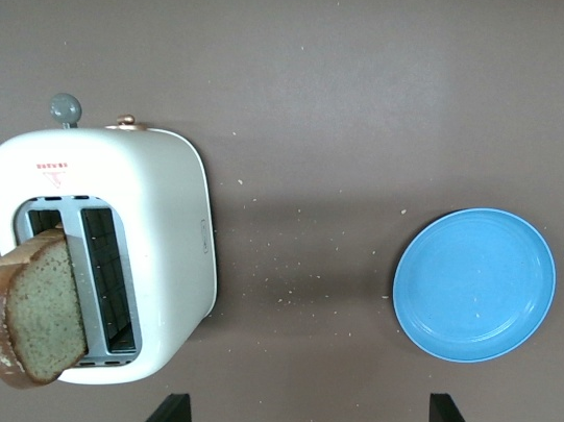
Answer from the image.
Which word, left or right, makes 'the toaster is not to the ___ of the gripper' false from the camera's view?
left

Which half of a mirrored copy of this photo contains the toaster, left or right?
right

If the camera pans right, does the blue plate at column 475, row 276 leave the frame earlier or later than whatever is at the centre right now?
later

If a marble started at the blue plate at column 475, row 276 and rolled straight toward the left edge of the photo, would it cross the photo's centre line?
yes

